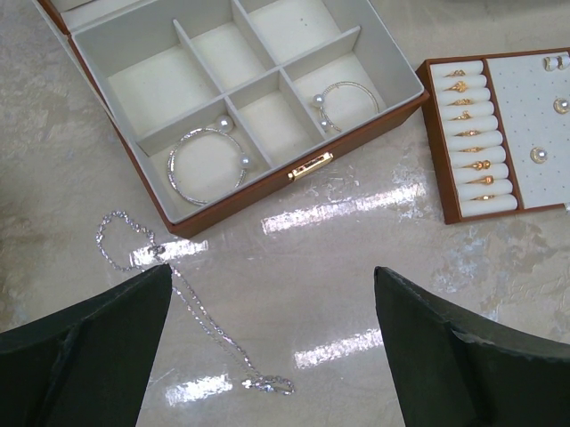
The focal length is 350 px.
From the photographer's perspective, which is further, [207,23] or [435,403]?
[207,23]

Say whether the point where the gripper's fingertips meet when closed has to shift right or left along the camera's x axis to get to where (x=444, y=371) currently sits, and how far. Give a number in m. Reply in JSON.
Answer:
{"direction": "right", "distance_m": 0.045}

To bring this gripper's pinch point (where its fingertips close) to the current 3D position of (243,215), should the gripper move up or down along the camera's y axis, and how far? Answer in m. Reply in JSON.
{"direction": "up", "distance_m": 0.025}

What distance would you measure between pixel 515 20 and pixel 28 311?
543 mm

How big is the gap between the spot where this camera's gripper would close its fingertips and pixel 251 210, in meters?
0.168

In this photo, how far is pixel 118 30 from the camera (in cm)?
27.4

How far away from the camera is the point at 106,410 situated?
3.73 inches

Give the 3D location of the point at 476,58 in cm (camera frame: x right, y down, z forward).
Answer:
(17.8, -15.1, 32.9)

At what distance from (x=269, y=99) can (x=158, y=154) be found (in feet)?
0.371

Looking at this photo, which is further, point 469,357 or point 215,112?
point 215,112

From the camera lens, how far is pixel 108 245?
29.6 centimetres

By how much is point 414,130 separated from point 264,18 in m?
0.183

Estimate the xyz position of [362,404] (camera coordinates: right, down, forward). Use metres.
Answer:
(0.061, 0.162, 0.296)

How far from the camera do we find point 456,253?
32.2 centimetres

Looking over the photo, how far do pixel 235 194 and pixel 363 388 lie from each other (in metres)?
0.199

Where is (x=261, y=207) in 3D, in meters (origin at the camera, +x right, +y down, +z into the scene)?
(-0.026, -0.008, 0.312)

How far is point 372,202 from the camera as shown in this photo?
0.322m

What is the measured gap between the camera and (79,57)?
0.255 metres

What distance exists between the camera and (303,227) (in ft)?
1.027

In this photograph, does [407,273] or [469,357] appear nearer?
[469,357]

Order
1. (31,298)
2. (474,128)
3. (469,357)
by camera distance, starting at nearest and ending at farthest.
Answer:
1. (469,357)
2. (31,298)
3. (474,128)

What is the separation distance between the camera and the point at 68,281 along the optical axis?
28.9cm

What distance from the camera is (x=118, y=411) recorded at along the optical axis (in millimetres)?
101

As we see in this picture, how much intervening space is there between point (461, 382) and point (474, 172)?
280 millimetres

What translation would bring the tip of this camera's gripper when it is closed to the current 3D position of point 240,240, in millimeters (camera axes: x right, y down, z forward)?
(-36, -3, 158)

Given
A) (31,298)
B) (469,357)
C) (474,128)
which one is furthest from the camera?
(474,128)

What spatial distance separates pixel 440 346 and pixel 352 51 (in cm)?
31.8
